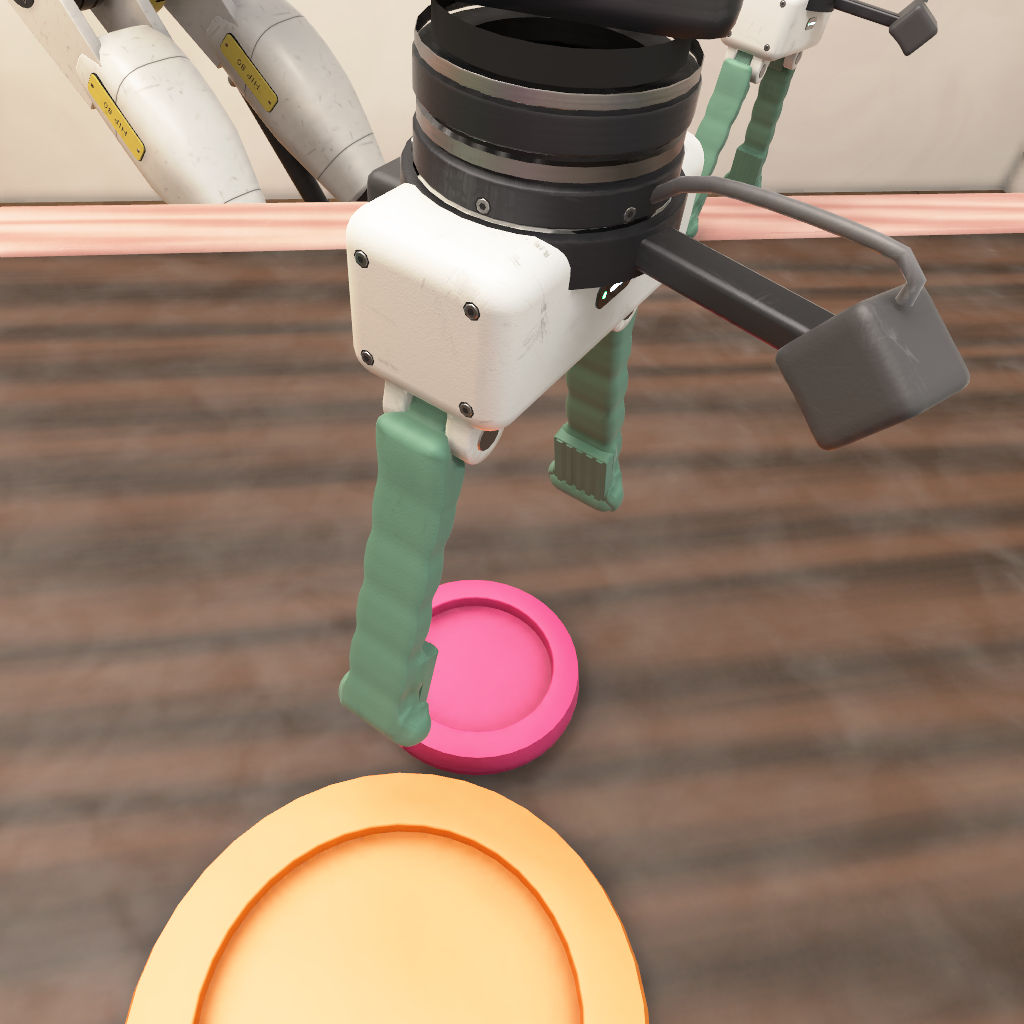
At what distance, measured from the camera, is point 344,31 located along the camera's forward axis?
6.139 ft

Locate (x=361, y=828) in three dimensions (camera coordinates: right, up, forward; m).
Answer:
(-0.058, -0.122, 0.316)

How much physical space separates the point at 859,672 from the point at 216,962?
30.5 centimetres

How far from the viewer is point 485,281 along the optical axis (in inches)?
6.59

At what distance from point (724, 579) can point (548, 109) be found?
0.313m

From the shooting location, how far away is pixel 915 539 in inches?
18.22

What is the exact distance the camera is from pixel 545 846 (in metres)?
0.318

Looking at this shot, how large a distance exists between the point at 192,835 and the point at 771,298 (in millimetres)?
291

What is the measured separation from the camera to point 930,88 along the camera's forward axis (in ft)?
7.342

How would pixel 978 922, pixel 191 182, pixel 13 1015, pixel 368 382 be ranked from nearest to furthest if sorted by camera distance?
pixel 13 1015 → pixel 978 922 → pixel 368 382 → pixel 191 182

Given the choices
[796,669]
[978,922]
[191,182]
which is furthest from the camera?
[191,182]

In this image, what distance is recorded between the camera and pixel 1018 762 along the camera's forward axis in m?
0.374

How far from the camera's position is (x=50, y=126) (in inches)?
74.98

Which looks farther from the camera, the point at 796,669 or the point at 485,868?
the point at 796,669

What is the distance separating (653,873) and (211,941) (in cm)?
16.6

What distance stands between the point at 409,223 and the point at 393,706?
0.153 m

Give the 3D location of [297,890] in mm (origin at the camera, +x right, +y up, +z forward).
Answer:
(-80, -141, 306)

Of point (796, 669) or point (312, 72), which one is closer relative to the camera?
point (796, 669)

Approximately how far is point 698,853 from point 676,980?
4.9cm

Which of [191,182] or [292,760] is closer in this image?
[292,760]

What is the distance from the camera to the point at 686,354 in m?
0.561

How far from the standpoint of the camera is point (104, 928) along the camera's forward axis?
299 millimetres

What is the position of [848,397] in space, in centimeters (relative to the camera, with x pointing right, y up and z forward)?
(6.5, 2.2, 15.9)
